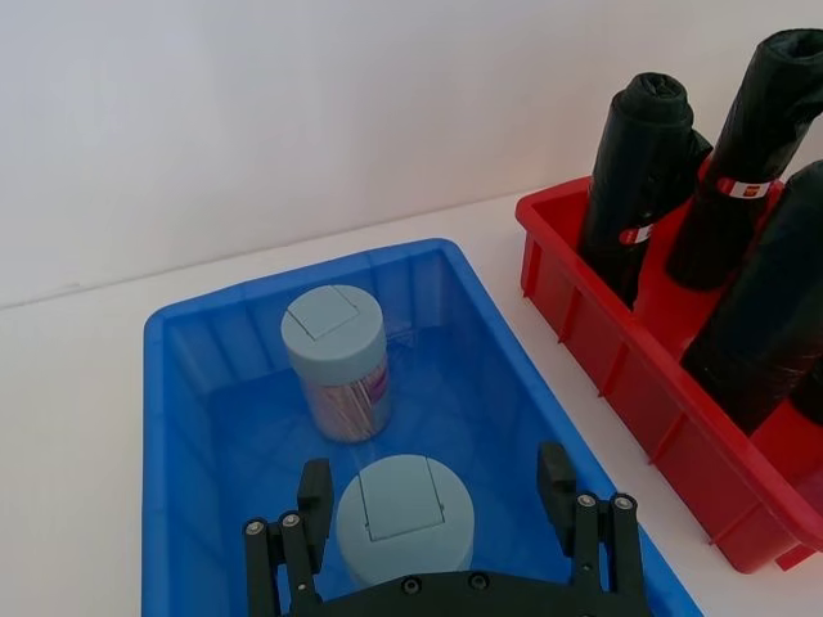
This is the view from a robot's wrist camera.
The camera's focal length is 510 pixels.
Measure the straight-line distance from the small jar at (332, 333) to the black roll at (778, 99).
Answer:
25.3 cm
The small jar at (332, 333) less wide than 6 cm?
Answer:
yep
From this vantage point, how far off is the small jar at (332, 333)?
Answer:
23.4 cm
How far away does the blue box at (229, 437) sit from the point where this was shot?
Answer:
28.7 cm
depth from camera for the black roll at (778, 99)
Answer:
25.6 cm
